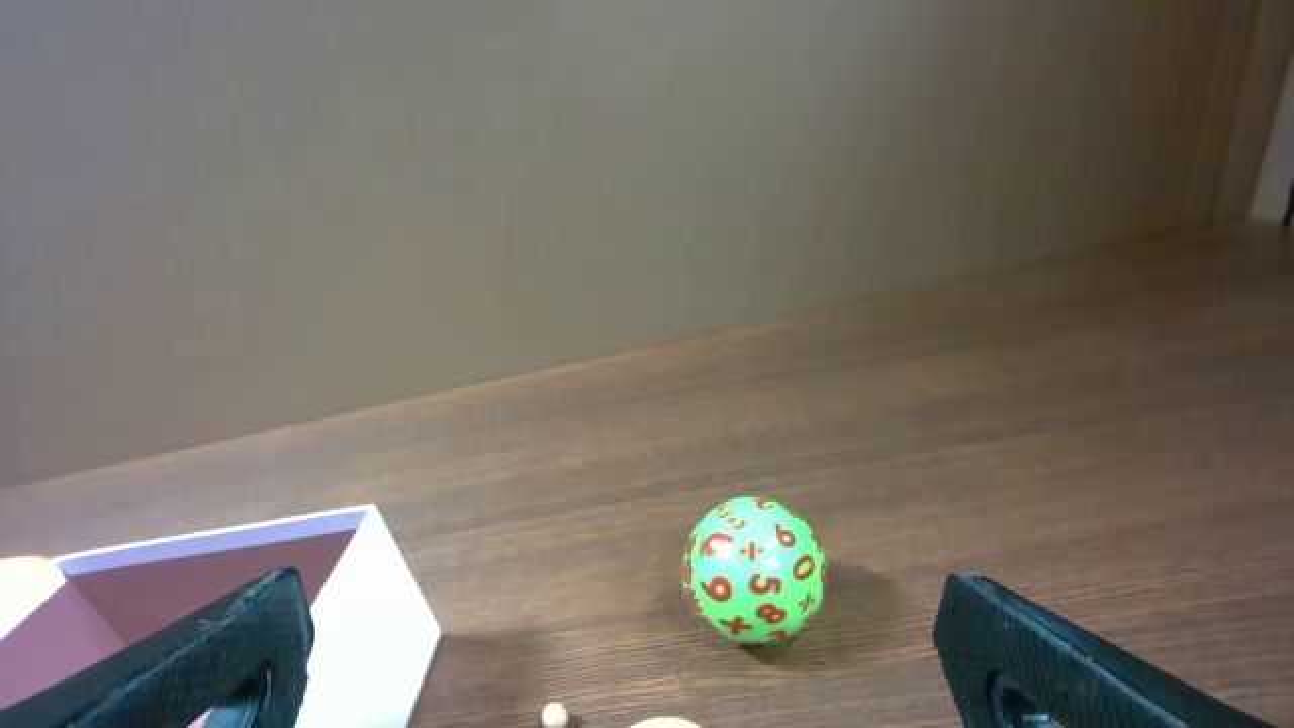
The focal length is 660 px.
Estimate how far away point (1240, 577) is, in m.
0.284
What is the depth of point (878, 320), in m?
0.580
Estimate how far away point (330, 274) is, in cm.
60.1
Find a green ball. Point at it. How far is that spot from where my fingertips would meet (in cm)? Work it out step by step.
Where the fingertips would meet: at (639, 602), depth: about 9.5 cm
Green ball: at (753, 559), depth: about 27.7 cm
Ahead = object depth - fingertip depth = 27.7 - 9.5 = 18.2 cm
Right of the fingertips: about 4.8 cm
Down from the fingertips: about 4.9 cm
Straight-line distance = sqrt(ahead^2 + right^2 + down^2) = sqrt(18.2^2 + 4.8^2 + 4.9^2) = 19.4 cm
